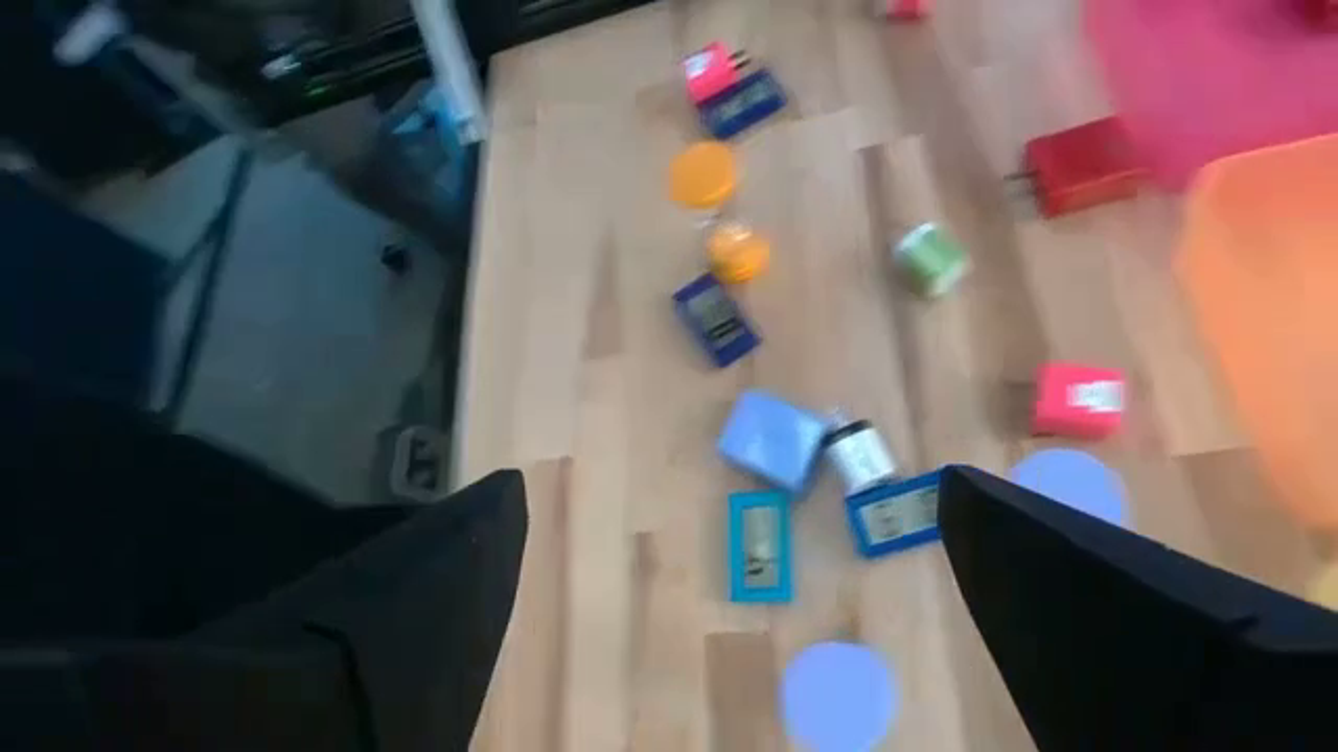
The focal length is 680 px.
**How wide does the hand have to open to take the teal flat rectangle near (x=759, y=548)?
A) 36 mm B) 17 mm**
A

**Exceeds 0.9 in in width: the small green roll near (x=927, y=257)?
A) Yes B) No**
A

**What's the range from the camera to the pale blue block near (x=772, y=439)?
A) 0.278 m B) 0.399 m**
B

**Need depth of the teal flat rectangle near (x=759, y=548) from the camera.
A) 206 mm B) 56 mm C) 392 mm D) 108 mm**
C

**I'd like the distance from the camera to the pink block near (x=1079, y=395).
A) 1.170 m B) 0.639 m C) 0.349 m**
C

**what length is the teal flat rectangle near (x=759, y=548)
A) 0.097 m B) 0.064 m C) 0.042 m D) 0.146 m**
B

